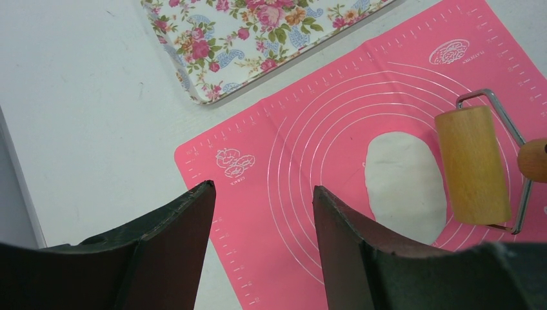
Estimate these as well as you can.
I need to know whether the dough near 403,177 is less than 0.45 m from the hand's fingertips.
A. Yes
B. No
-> A
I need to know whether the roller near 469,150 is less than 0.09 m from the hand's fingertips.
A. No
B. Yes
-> A
